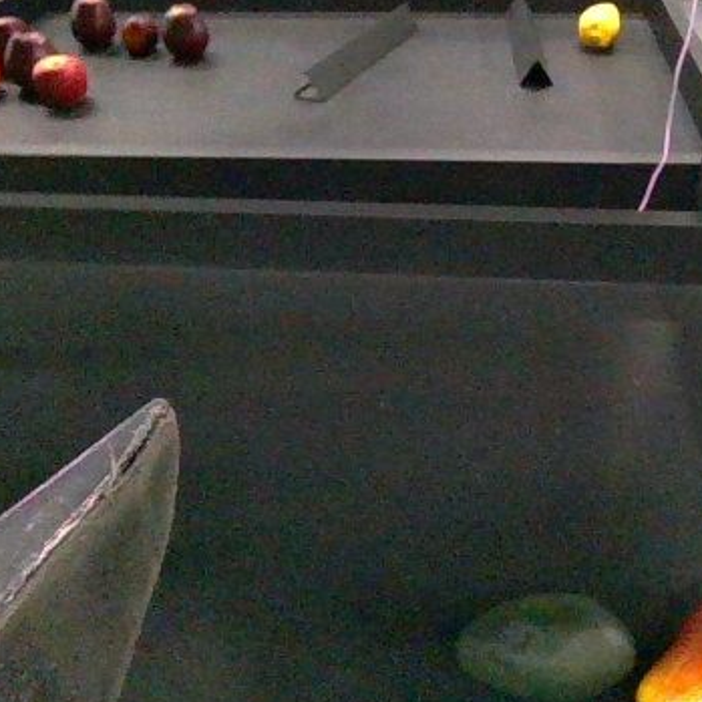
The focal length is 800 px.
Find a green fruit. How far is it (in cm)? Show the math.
Pixel: (554, 648)
Endpoints: (457, 648), (632, 648)
Size in the image = 632 - 457 = 175 px
True size ≈ 10.3 cm
Depth = focal length * true size / size in the image = 800 * 10.3 / 175 = 47.1 cm
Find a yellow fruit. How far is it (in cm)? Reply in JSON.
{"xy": [598, 23], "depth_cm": 135.2}
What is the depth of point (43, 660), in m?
0.072
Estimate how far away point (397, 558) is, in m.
0.551
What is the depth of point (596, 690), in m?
0.457
